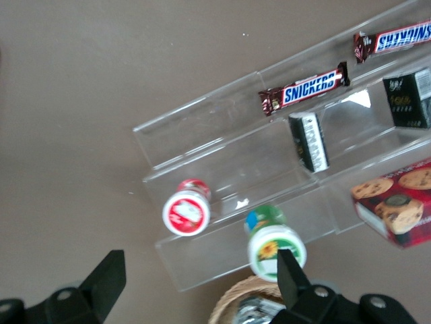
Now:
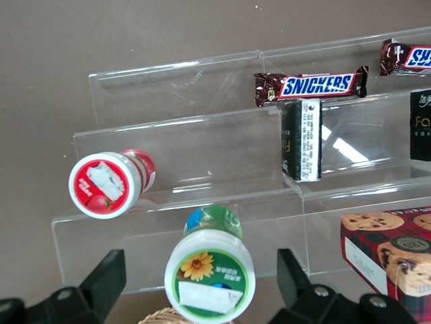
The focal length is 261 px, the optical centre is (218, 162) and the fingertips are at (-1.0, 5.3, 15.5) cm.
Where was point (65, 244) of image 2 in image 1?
[170, 257]
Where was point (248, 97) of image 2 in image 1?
[257, 111]
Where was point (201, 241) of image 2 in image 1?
[265, 236]
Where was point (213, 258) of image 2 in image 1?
[276, 243]
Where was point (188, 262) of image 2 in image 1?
[261, 249]
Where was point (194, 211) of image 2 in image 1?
[249, 213]
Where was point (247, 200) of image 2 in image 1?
[282, 196]
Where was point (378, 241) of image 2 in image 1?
[376, 203]
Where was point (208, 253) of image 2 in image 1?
[272, 241]
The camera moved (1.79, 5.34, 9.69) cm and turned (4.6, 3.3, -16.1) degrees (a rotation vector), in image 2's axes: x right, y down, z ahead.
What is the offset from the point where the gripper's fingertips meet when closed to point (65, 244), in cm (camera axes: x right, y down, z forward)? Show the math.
Match in image 1: (170, 257)
Lens distortion: small
Without the rotation = (170, 257) rotated by (-4.6, -3.3, 16.1) degrees = (124, 263)
Parallax in x = 124 − 65 = 59 px
Pixels from centre = 124 − 218 = -94 px
Depth = (focal length × move right − pixels from centre × move ahead) ÷ parallax = (261 × 1.79 − (-94) × 9.69) ÷ 59 = (467.19 − (-910.86)) ÷ 59 = 1378.05 ÷ 59 = 23.4 cm
Right of the camera ≈ -13.9 cm
Down from the camera ≈ 7.4 cm
From the fingertips = (right, down, depth) − fingertips = (-13.9, 7.4, 23.4) − (-1.0, 5.3, 15.5) = (-12.9, 2.1, 7.9) cm
Is that point where the fingertips would close? no
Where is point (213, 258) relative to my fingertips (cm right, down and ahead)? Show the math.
Match in image 1: (276, 243)
Lens distortion: small
Without the rotation = (276, 243) rotated by (-4.6, -3.3, 16.1) degrees = (234, 277)
Parallax in x = 234 − 213 = 21 px
Pixels from centre = 234 − 218 = 16 px
Depth = (focal length × move right − pixels from centre × move ahead) ÷ parallax = (261 × 1.79 − 16 × 9.69) ÷ 21 = (467.19 − 155.04) ÷ 21 = 312.15 ÷ 21 = 14.9 cm
Right of the camera = (x − centre x) × depth ÷ focal length = (213 − 218) × 14.9 ÷ 261 = -0.3 cm
Down from the camera = (y − centre y) × depth ÷ focal length = (258 − 162) × 14.9 ÷ 261 = 5.5 cm
From the fingertips = (right, down, depth) − fingertips = (-0.3, 5.5, 14.9) − (-1.0, 5.3, 15.5) = (0.7, 0.2, -0.6) cm
Is that point where the fingertips would close? yes
